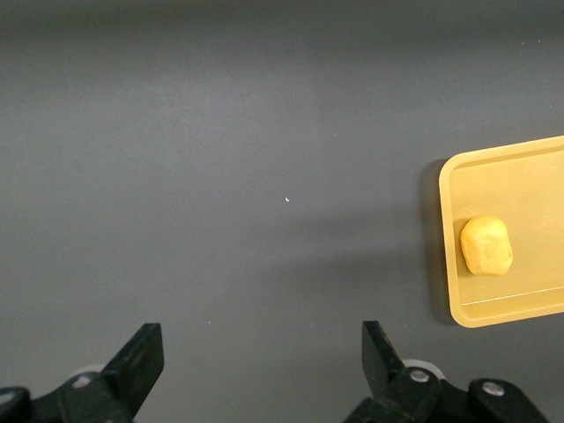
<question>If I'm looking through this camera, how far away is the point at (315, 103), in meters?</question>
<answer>I'd say 0.474 meters.</answer>
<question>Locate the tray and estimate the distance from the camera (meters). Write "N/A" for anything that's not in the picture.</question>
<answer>(529, 176), 0.496 meters</answer>
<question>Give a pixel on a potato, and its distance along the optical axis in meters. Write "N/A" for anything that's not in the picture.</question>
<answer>(485, 246), 0.467 meters</answer>
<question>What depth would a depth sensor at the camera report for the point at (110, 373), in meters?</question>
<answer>I'd estimate 0.115 meters.</answer>
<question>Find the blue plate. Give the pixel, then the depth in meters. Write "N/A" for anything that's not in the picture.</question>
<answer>N/A</answer>
